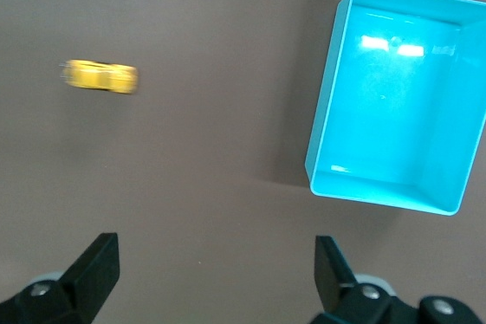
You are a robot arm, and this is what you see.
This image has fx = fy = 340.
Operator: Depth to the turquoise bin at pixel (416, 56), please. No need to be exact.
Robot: 58 centimeters, roughly.
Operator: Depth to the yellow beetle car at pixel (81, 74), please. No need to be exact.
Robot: 52 centimeters, roughly.
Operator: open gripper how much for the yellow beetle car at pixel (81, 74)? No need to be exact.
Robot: Somewhere near 5 centimeters.
